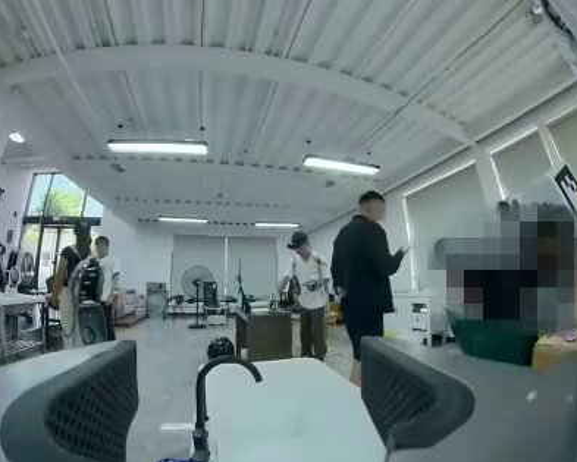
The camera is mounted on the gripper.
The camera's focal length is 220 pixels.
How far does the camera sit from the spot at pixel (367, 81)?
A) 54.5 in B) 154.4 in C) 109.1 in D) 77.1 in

D

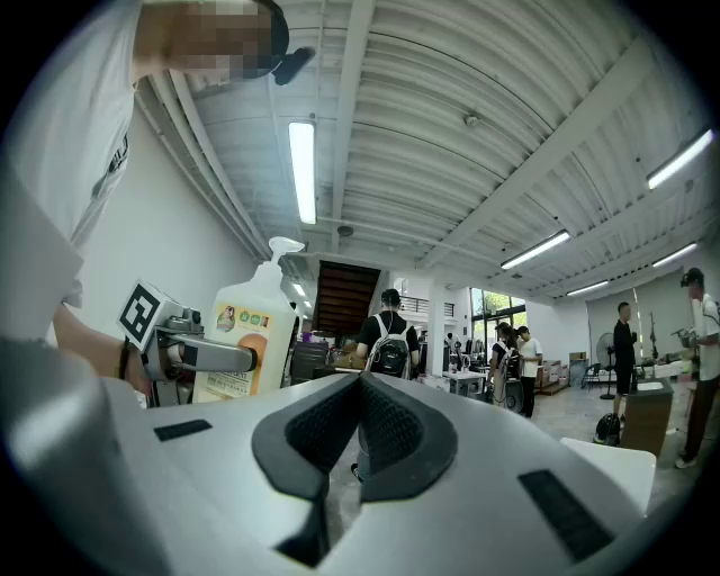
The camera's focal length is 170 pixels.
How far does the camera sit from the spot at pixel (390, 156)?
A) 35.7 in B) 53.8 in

B

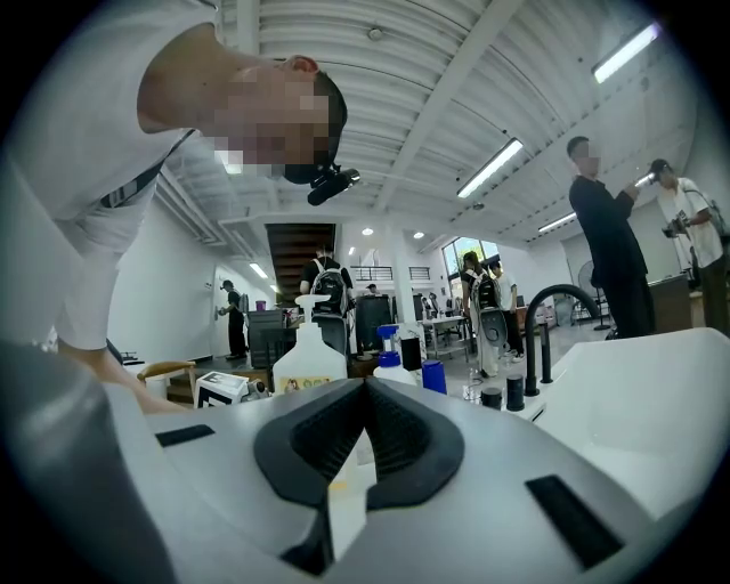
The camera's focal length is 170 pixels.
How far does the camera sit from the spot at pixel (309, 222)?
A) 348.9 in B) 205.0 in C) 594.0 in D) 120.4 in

D

